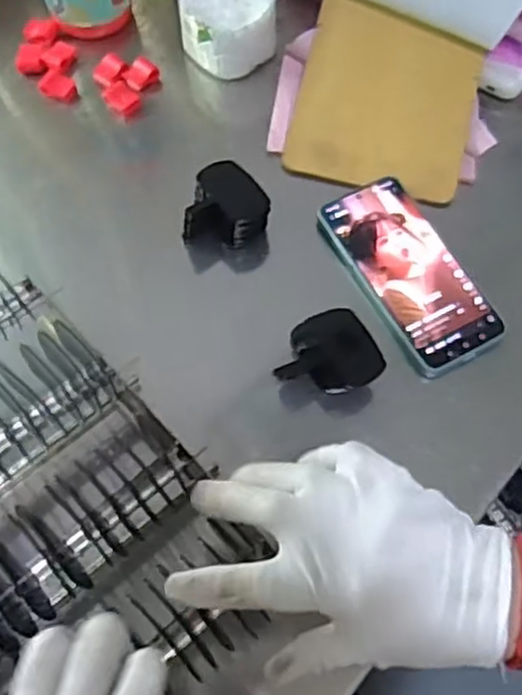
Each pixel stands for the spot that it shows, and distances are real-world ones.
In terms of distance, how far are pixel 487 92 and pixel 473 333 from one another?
0.825 feet

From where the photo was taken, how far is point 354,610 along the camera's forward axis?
344mm

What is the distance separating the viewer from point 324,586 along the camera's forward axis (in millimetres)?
347

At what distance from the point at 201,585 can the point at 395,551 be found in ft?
0.315

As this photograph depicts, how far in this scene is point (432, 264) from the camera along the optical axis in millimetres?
555

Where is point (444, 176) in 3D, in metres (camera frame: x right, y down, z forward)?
(0.151, -0.137, 0.599)

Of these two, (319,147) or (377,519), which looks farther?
(319,147)

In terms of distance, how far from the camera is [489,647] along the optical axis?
33.4 cm

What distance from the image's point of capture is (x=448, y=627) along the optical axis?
0.338 metres

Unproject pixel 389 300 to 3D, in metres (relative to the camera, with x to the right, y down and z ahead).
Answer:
(0.096, -0.033, 0.540)

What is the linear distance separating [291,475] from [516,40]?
47.9 centimetres

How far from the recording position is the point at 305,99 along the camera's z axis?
629 mm

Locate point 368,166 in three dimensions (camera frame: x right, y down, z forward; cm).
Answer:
(9.1, -14.7, 61.2)

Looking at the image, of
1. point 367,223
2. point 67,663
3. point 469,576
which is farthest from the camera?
point 367,223

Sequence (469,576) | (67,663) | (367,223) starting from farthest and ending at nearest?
1. (367,223)
2. (469,576)
3. (67,663)

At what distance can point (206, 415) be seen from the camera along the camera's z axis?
3.410 ft

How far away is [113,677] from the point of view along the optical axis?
0.311 metres

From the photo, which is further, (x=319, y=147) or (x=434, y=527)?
(x=319, y=147)

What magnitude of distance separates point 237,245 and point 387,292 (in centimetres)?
13.0

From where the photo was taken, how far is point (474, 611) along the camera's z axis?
0.337 metres

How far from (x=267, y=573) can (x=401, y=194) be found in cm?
34.5

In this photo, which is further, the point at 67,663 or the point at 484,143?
the point at 484,143

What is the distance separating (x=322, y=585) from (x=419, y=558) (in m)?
0.049
